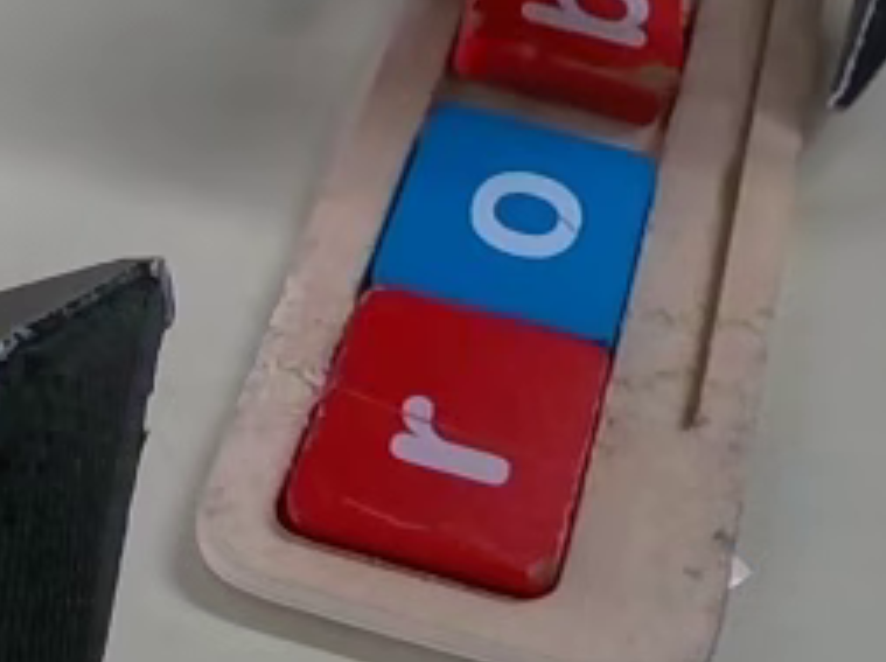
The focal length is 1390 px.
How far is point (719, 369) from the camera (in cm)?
16.1
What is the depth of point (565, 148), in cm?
17.1
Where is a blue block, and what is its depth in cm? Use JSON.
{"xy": [520, 222], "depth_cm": 16.4}
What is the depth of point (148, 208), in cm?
17.2
